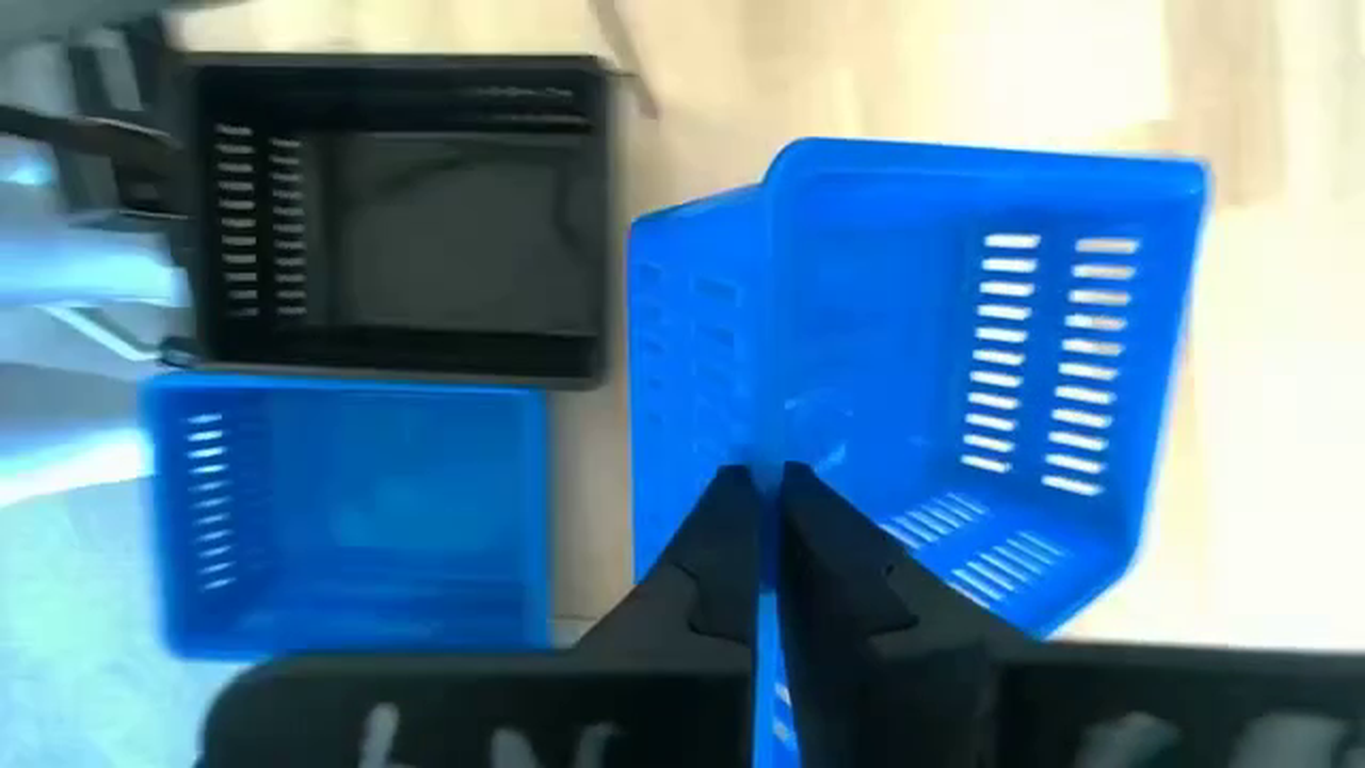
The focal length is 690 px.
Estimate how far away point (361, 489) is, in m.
0.329
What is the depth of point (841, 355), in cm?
19.4
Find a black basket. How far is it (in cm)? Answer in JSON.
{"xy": [406, 171], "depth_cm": 30.9}
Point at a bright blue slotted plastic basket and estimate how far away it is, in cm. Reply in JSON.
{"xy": [907, 308], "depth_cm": 20.6}
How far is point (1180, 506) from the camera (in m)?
0.346
